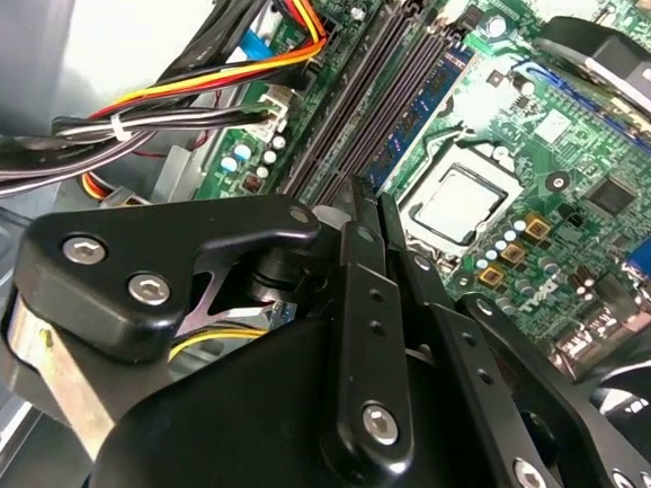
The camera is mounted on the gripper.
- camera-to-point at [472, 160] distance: 214 millimeters
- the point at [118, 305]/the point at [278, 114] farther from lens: the point at [278, 114]
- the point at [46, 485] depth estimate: 213 millimeters
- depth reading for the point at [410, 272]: 122 millimeters
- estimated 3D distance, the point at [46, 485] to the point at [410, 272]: 209 millimeters
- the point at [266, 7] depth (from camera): 193 millimeters
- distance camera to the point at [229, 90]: 201 millimeters
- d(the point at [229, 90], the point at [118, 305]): 154 millimeters
